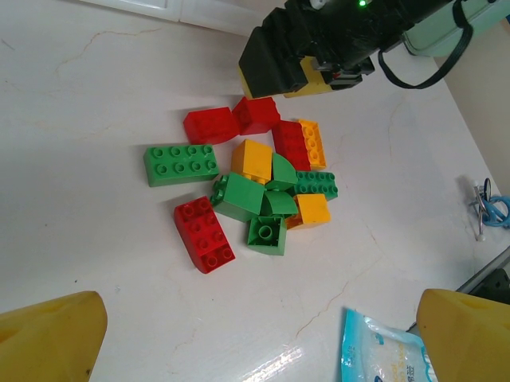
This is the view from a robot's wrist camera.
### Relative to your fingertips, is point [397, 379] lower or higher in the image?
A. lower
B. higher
A

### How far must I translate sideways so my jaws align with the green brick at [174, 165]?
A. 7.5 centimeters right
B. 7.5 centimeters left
B

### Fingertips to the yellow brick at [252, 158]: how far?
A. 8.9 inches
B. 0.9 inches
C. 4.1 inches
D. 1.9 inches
A

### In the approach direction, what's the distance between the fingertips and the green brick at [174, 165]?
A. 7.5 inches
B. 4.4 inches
A

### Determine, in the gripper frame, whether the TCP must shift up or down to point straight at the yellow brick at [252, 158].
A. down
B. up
A

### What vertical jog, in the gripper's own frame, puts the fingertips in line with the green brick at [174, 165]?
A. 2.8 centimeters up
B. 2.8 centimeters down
B

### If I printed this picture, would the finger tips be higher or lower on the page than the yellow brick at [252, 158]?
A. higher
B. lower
B

